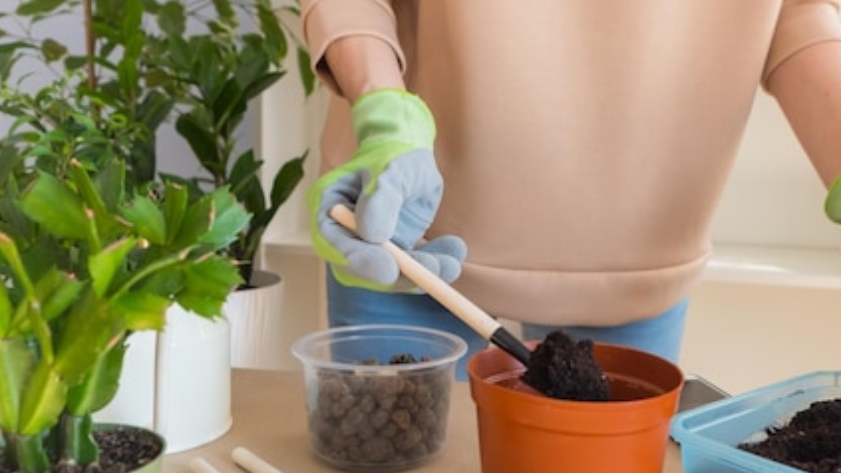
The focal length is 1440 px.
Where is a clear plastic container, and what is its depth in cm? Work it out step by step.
Position in the image: (378, 394)
Endpoints: (309, 416), (464, 352)
Apparent size = sqrt((464 - 309)^2 + (416 - 352)^2) = 168 px
Physical size ≈ 11.9 cm
Distance = focal length * physical size / apparent size = 1440 * 11.9 / 168 = 102.0 cm
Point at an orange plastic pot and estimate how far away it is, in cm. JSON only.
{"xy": [573, 464], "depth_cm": 83.0}
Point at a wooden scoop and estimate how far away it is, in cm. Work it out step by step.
Position in the image: (480, 320)
Endpoints: (331, 215), (607, 398)
Apparent size = sqrt((607 - 331)^2 + (398 - 215)^2) = 331 px
Physical size ≈ 19.9 cm
Distance = focal length * physical size / apparent size = 1440 * 19.9 / 331 = 86.6 cm
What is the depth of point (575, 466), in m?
0.830
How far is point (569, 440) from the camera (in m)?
0.827
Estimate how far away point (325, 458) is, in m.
1.021
